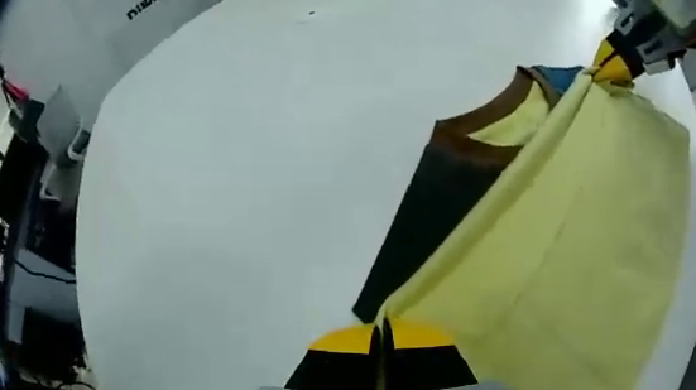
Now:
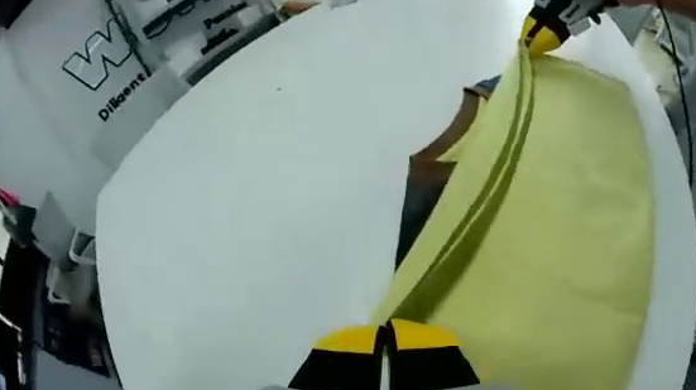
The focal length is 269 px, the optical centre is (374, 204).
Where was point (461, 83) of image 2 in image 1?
[514, 62]
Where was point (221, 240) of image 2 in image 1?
[206, 163]
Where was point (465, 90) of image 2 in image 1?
[518, 68]
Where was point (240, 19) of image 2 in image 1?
out of view
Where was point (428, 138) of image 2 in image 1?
[464, 108]
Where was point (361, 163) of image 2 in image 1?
[381, 114]
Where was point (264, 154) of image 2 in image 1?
[277, 78]
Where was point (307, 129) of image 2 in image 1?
[331, 61]
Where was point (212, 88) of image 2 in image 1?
[246, 2]
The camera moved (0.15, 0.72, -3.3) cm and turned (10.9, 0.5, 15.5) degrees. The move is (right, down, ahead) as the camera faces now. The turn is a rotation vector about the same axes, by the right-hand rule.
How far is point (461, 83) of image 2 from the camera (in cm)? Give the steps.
In image 1: (514, 62)
Lens distortion: too large to triangulate
Estimated depth ≈ 28.1 cm
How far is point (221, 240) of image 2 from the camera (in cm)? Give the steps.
In image 1: (206, 163)
Lens distortion: too large to triangulate
Estimated depth ≈ 23.2 cm
